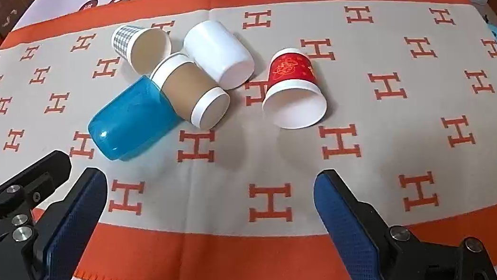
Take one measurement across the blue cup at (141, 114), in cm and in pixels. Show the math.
Actual size ≈ 10.6 cm
Endpoints: (99, 148), (165, 96)
Size in pixels = √((165 − 99)² + (148 − 96)²) = 84 px
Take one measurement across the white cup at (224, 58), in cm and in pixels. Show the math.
Actual size ≈ 10.6 cm
Endpoints: (193, 27), (246, 80)
Size in pixels = √((246 − 193)² + (80 − 27)²) = 75 px
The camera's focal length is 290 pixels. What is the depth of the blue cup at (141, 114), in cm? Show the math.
Depth = focal length × actual size / size in pixels = 290 × 10.6 / 84 = 36.6 cm
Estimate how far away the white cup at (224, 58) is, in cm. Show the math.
Depth = focal length × actual size / size in pixels = 290 × 10.6 / 75 = 41.0 cm
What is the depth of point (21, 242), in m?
0.07
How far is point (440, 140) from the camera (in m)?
0.28
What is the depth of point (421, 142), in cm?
29.0
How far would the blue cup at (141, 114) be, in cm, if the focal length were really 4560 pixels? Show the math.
Depth = focal length × actual size / size in pixels = 4560 × 10.6 / 84 = 575.4 cm
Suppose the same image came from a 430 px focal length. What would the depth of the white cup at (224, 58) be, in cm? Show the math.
Depth = focal length × actual size / size in pixels = 430 × 10.6 / 75 = 60.8 cm
